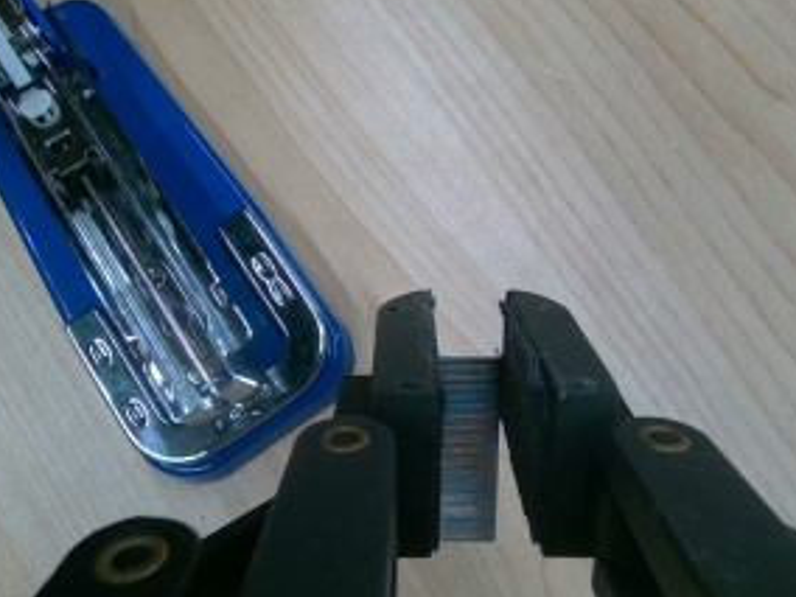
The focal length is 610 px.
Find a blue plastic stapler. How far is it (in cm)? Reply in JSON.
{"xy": [203, 329], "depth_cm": 14.0}
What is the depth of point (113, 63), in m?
0.17
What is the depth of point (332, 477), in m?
0.07
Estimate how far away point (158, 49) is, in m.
0.18
